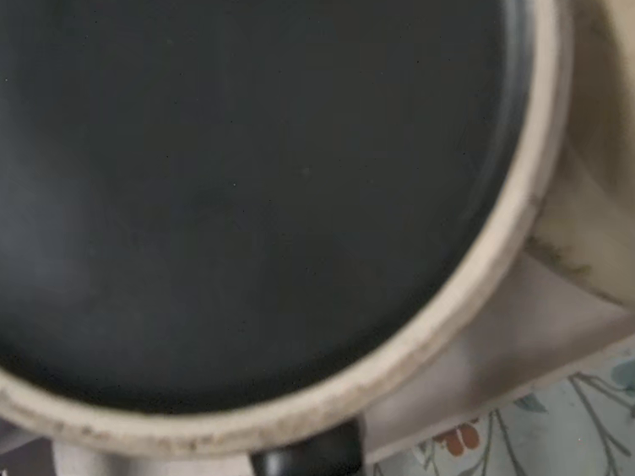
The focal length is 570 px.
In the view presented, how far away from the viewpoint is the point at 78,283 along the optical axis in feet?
0.225

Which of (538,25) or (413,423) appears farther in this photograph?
(413,423)

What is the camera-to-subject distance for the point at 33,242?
0.069m

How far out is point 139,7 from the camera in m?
0.070

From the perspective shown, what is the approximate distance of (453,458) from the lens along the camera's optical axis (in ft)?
0.597

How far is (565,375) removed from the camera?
172 mm

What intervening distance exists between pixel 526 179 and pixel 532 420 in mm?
136

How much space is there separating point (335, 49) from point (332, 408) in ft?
0.134

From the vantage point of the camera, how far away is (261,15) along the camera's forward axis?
70 millimetres

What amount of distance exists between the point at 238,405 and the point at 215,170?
0.026 metres

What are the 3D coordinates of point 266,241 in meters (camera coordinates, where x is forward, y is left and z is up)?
(0.069, 0.007, 0.000)

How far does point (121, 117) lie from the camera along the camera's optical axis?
0.069 metres

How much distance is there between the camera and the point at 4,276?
0.224 ft

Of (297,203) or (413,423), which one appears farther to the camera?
(413,423)

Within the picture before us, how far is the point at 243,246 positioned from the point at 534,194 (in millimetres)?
35

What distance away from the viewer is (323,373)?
0.068 m

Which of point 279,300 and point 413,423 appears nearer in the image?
point 279,300

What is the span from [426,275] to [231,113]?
0.030m

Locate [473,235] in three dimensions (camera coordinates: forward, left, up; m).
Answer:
(0.069, -0.018, 0.000)

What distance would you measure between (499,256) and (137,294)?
43 mm

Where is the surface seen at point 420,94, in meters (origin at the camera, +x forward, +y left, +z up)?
(0.070, -0.012, 0.017)
